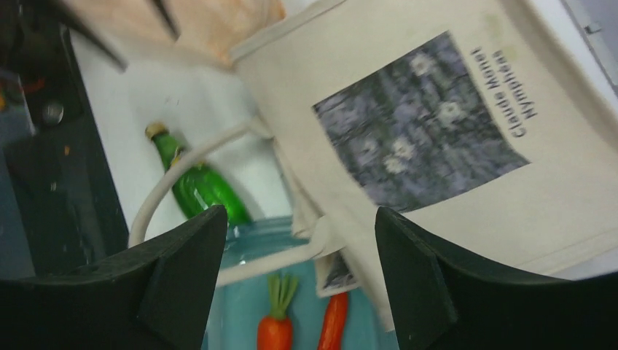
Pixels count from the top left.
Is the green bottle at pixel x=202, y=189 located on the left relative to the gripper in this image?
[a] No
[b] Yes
b
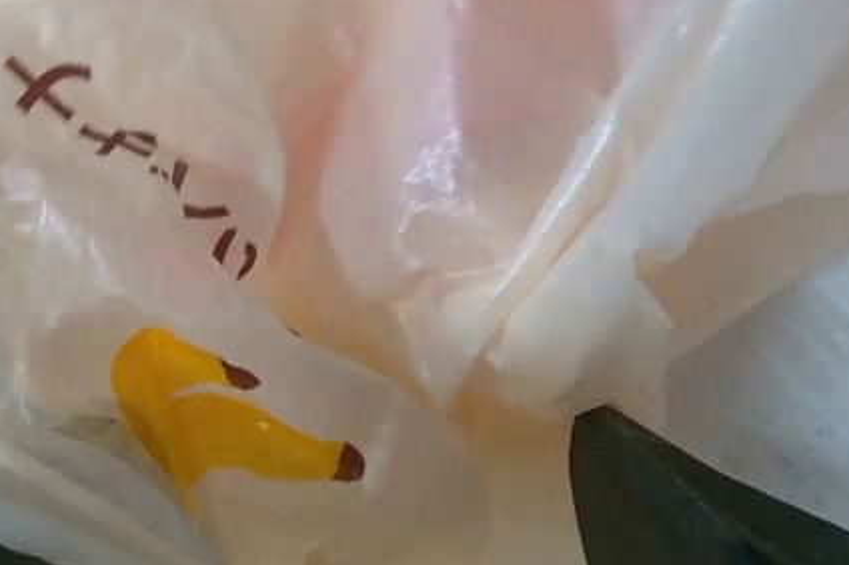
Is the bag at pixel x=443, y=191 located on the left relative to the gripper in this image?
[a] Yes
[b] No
b
